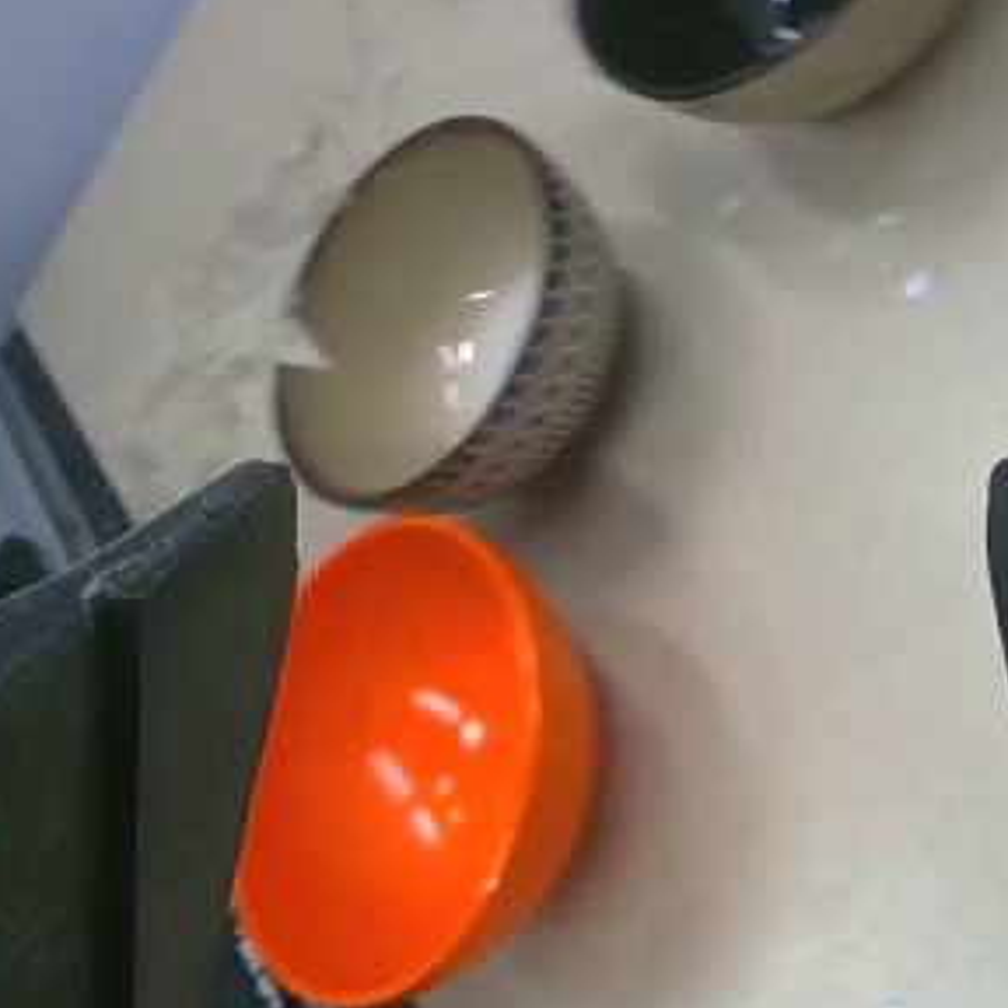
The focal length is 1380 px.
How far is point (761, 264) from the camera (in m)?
0.375
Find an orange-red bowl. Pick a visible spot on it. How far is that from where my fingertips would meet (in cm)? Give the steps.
Where the fingertips would meet: pixel (639, 483), depth ~ 15.0 cm
Orange-red bowl: pixel (428, 764), depth ~ 35.9 cm
Ahead = object depth - fingertip depth = 35.9 - 15.0 = 20.9 cm
Right of the fingertips ~ -5.7 cm
Down from the fingertips ~ 9.6 cm
Straight-line distance = sqrt(ahead**2 + right**2 + down**2) = sqrt(20.9**2 + (-5.7)**2 + 9.6**2) = 23.7 cm
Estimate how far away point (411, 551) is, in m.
0.351
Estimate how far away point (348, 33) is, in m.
0.573
